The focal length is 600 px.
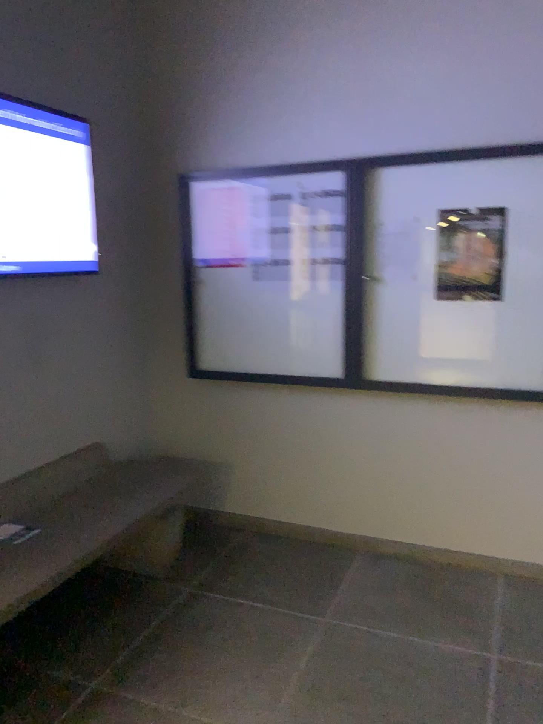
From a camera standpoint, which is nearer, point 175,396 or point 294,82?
point 294,82

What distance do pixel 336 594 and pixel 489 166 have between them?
2.06 meters

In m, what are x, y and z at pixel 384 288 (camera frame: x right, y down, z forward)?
(0.56, -0.32, 2.97)

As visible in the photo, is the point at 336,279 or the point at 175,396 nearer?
the point at 336,279

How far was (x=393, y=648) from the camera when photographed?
7.82ft

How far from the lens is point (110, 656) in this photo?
2344mm

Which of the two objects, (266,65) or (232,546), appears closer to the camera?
(266,65)

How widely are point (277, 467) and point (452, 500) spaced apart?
0.95 meters

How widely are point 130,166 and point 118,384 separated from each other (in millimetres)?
1193

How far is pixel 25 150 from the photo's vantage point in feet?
8.14

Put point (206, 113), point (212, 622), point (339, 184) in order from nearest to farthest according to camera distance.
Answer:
point (212, 622) < point (339, 184) < point (206, 113)

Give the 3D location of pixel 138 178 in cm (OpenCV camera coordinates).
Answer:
(-73, -98, 334)

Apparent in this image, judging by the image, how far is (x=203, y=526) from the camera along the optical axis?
3.45 metres

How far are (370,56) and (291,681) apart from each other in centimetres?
271

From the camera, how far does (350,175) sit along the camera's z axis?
115 inches

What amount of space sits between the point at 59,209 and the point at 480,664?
8.36 feet

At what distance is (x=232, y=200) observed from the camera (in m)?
3.22

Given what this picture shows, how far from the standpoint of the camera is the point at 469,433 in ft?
9.55

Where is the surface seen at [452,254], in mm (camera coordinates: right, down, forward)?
(852, -466, 2811)

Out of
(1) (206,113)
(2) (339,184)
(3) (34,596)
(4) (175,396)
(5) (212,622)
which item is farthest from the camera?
(4) (175,396)

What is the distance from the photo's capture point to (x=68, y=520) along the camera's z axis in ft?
8.36

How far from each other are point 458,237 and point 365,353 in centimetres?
72

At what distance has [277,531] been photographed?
337 centimetres
